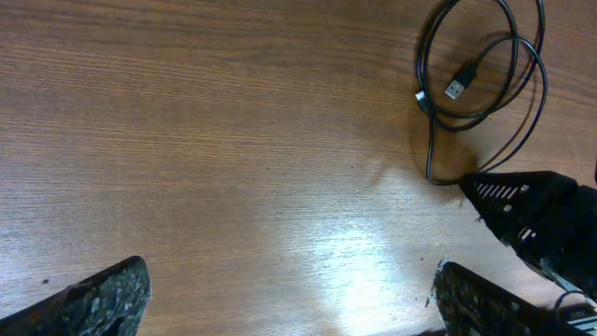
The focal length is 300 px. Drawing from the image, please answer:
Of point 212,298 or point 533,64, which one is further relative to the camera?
point 533,64

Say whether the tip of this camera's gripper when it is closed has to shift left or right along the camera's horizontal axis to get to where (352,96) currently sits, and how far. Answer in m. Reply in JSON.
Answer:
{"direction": "right", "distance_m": 0.046}

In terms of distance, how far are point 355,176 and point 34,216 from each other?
0.255 metres

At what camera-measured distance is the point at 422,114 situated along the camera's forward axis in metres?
0.286

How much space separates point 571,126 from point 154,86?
1.467 feet

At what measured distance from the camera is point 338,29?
23.7cm

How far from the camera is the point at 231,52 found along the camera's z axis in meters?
0.220

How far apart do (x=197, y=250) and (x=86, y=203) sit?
92 mm

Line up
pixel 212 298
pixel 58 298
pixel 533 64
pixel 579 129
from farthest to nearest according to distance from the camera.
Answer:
pixel 579 129
pixel 533 64
pixel 212 298
pixel 58 298

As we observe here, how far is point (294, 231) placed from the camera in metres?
0.285

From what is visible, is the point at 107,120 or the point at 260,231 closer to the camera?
the point at 107,120

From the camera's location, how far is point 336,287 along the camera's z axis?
32.5 cm

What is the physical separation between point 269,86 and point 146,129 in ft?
0.313

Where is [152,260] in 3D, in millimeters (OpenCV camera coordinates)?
(-123, 77, 252)

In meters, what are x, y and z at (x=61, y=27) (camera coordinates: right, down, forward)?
(-0.147, -0.087, 0.185)

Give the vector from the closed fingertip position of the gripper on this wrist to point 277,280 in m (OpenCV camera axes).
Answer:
(-0.020, 0.076, 0.203)

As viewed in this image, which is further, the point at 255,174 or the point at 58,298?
the point at 255,174

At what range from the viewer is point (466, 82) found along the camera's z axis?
28.0 cm

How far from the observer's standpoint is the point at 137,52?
0.662 feet

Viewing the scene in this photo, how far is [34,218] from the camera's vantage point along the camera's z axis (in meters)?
0.215

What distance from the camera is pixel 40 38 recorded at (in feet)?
0.605

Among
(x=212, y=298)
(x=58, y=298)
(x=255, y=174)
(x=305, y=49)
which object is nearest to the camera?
(x=58, y=298)

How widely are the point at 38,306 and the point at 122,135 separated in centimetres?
17.8

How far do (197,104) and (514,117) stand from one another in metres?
0.323

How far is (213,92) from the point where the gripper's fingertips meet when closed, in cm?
17.0

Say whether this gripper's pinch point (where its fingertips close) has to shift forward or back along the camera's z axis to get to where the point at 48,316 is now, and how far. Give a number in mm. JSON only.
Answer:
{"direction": "back", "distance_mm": 37}

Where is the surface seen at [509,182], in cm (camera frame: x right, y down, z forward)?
(18.4, 1.2, 26.2)
